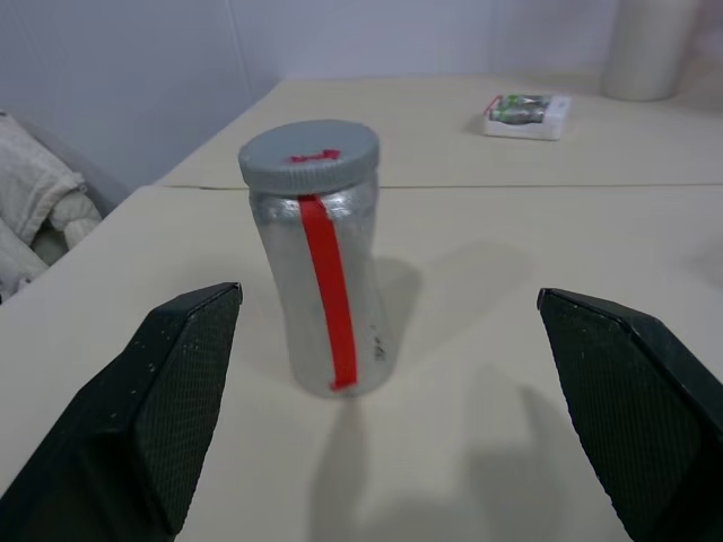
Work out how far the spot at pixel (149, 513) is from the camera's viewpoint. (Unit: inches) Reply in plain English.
It's roughly 2.5 inches from the lens.

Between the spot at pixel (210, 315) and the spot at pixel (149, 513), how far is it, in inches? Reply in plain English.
roughly 1.3 inches

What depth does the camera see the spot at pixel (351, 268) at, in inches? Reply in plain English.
It's roughly 6.4 inches from the lens.

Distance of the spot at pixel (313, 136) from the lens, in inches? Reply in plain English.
6.4 inches or so.

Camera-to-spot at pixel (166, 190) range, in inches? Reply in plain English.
Roughly 16.4 inches from the viewpoint.

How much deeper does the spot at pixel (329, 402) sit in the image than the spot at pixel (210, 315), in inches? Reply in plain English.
It's 4.3 inches deeper.

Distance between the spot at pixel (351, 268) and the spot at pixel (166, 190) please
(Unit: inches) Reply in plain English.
Best guess: 12.6 inches.

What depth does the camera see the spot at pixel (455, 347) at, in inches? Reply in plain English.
Approximately 8.3 inches.

